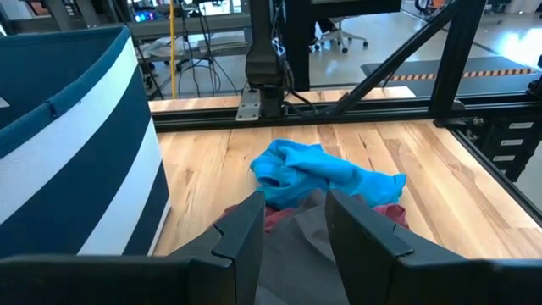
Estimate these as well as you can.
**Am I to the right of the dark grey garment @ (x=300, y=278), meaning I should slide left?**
No

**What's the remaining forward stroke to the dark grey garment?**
9.9 centimetres

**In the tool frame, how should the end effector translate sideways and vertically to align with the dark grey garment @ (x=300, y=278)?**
Right: 1.4 centimetres, down: 13.5 centimetres

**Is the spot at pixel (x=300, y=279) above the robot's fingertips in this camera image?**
No

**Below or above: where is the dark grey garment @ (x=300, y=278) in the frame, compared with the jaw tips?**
Below

